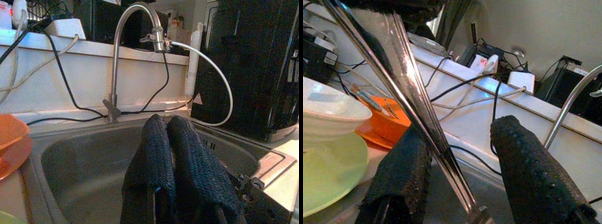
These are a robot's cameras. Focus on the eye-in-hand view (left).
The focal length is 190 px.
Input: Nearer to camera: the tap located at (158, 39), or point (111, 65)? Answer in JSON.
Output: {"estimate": "tap located at (158, 39)"}
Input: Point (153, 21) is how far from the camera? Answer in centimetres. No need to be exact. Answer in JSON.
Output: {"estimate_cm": 42}
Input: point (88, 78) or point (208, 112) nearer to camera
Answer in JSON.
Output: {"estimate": "point (88, 78)"}
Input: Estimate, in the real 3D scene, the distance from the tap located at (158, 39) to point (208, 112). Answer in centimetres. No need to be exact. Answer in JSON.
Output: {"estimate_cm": 36}
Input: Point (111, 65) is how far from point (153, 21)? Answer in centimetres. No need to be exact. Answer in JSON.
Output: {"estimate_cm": 24}
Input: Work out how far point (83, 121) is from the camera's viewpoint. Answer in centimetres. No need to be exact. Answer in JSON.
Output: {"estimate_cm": 57}
